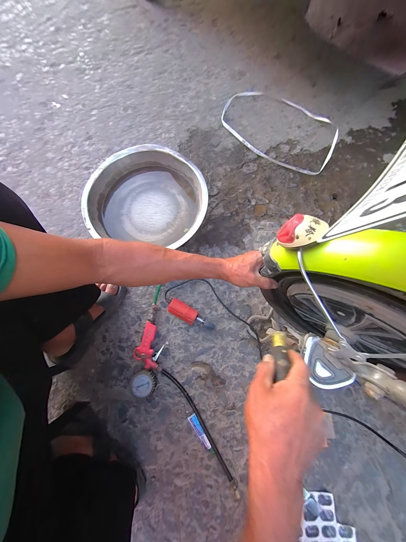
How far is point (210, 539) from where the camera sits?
1.381ft

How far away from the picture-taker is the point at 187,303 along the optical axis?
551 millimetres

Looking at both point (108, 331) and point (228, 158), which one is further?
point (228, 158)

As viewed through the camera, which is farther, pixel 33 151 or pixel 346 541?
pixel 33 151

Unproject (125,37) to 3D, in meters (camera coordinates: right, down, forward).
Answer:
(-0.393, -1.176, 0.871)

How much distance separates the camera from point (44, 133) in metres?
0.72

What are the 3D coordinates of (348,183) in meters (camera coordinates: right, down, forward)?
(0.548, -0.329, 0.651)

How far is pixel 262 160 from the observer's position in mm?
682

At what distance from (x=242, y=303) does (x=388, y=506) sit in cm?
60.3

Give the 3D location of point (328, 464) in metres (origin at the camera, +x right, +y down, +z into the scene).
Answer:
(0.324, 0.502, 0.447)

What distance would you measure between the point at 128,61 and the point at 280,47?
0.75m

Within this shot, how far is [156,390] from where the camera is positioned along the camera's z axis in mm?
496

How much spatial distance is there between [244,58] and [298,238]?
3.804 feet

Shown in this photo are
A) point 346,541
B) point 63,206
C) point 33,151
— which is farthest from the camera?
point 33,151

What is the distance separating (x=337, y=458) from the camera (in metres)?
0.45

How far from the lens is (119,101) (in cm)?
76.5

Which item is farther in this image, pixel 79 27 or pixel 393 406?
pixel 79 27

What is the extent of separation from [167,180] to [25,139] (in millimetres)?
666

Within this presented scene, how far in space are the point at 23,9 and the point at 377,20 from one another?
173.6cm

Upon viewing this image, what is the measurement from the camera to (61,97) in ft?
2.52

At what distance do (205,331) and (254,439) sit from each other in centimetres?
33.8

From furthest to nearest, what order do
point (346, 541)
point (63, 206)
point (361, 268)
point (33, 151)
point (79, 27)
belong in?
point (79, 27), point (33, 151), point (63, 206), point (346, 541), point (361, 268)

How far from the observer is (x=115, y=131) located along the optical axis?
2.360 feet
